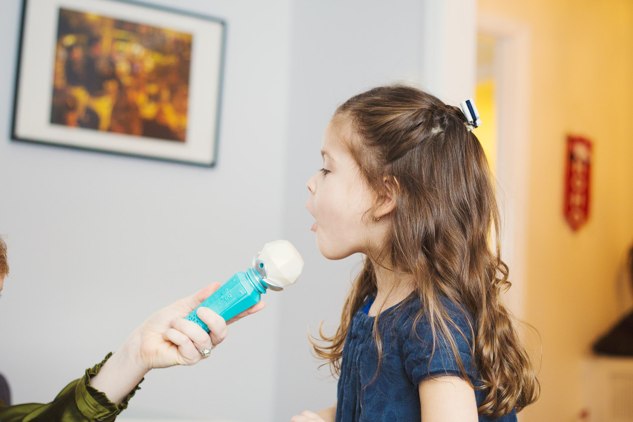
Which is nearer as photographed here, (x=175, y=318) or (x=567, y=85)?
(x=175, y=318)

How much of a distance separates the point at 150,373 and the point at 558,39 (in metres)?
2.46

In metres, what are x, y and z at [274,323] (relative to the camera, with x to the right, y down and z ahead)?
(-0.15, 0.41, 2.33)

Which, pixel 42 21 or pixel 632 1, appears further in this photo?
pixel 632 1

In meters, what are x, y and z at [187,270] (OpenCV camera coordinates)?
(-0.44, 0.20, 2.23)

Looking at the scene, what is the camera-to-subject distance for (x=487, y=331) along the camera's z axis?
874 millimetres

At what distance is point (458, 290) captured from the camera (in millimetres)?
905

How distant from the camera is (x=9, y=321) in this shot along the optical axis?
78.2 inches

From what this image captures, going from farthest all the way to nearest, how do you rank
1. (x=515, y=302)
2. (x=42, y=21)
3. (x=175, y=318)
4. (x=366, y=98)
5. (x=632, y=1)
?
(x=632, y=1) → (x=515, y=302) → (x=42, y=21) → (x=366, y=98) → (x=175, y=318)

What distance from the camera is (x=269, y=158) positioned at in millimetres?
2387

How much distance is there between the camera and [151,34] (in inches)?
88.9

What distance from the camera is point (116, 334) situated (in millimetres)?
2122

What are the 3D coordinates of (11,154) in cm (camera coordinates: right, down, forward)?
(-94, -17, 204)

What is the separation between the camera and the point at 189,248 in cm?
224

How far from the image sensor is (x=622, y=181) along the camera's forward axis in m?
3.33

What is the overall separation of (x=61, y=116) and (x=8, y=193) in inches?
11.5

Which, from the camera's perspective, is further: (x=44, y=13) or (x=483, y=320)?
(x=44, y=13)

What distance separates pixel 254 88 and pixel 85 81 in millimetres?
576

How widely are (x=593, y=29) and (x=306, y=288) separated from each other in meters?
2.25

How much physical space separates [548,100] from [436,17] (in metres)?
1.69

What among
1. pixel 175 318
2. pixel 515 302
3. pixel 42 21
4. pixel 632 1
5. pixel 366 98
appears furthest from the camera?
pixel 632 1

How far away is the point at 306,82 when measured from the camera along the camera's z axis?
7.49ft

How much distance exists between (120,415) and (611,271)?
8.07 ft
